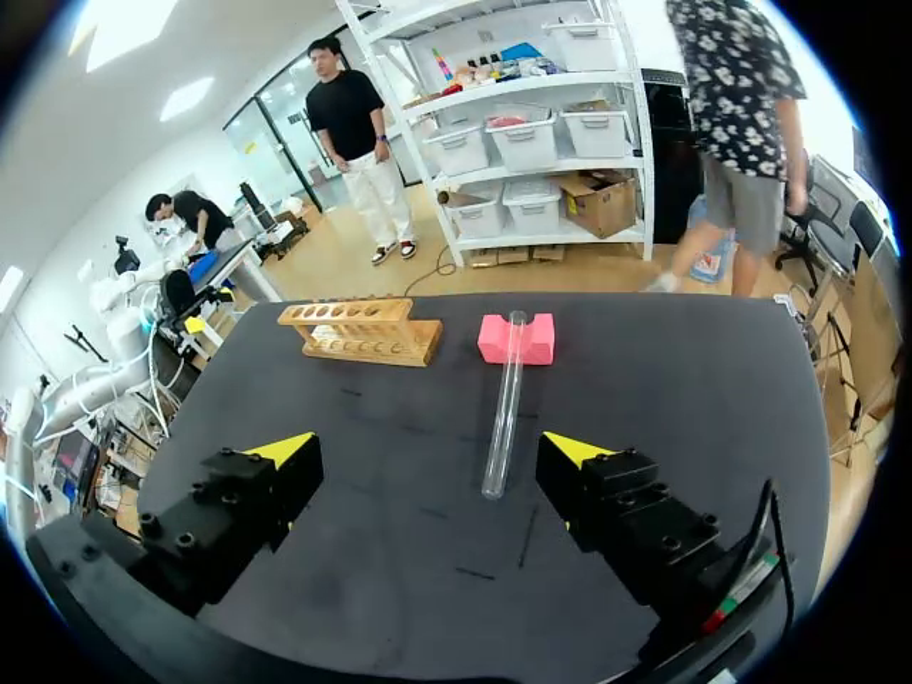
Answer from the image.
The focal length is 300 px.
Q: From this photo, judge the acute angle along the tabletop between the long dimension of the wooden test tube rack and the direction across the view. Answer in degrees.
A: 12
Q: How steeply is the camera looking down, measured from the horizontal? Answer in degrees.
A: 46
